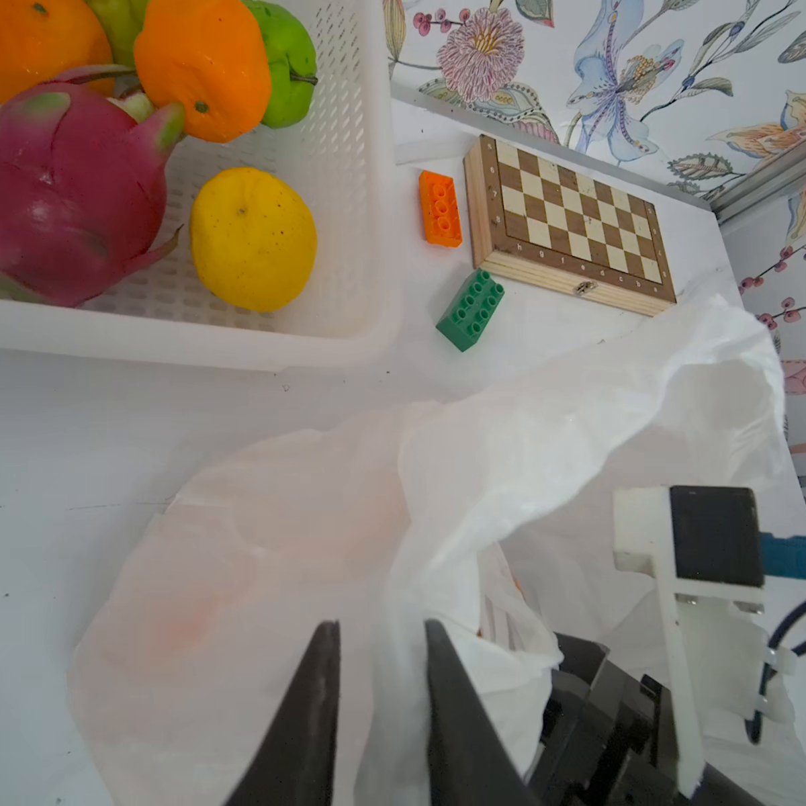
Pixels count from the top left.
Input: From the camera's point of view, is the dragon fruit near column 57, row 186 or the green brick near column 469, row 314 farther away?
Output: The green brick
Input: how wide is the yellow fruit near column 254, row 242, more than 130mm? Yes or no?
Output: No
